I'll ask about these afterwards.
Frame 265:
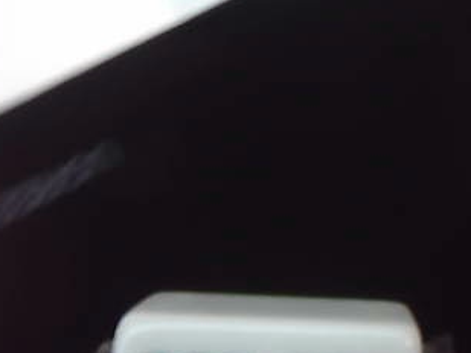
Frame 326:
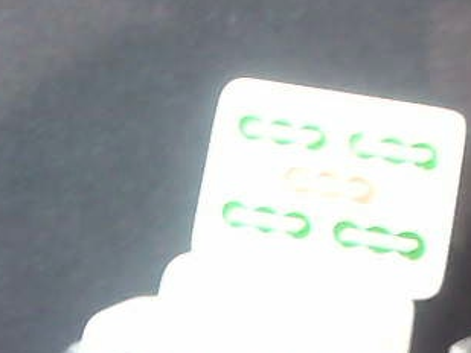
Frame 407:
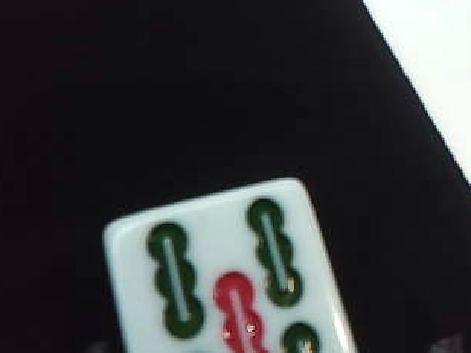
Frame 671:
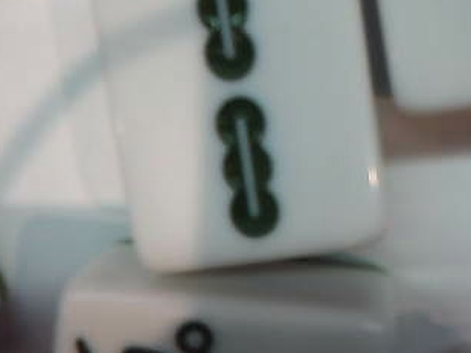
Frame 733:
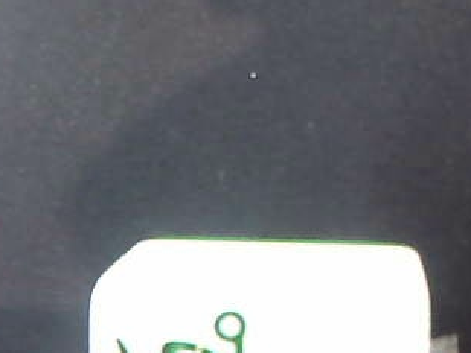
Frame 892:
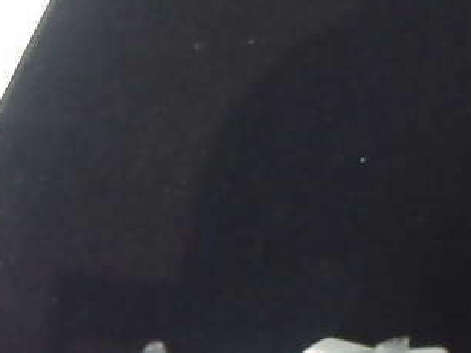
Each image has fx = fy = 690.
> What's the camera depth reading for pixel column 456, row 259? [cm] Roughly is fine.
15 centimetres
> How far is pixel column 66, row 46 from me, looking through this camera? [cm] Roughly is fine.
19 centimetres
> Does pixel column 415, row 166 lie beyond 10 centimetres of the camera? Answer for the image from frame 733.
Yes
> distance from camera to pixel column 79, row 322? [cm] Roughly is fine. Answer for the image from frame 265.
17 centimetres
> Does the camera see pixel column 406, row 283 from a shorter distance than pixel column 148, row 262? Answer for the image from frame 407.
No
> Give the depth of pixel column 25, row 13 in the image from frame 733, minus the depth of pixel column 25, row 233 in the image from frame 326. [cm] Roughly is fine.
3 centimetres
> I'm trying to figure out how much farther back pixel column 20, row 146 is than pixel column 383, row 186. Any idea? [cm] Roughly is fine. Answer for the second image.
4 centimetres
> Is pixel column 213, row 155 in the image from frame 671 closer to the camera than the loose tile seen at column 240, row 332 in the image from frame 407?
Yes
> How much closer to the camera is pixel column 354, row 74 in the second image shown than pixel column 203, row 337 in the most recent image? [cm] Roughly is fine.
3 centimetres
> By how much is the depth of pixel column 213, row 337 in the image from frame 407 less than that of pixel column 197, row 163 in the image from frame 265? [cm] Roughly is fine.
6 centimetres
